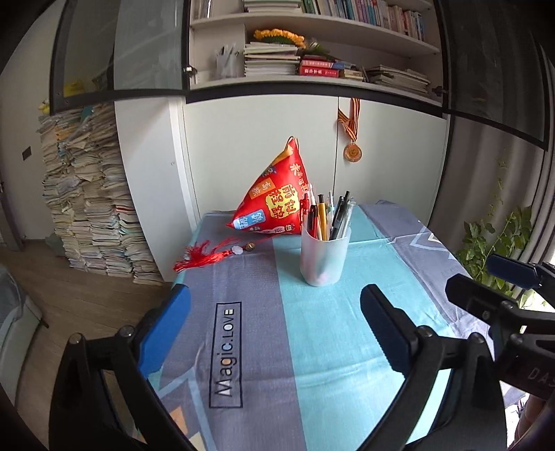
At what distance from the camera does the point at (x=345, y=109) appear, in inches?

24.0

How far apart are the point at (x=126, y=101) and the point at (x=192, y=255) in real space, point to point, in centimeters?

58.6

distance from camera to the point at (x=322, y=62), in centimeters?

53.6

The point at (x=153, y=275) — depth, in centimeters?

96.7

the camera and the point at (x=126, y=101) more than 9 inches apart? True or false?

true

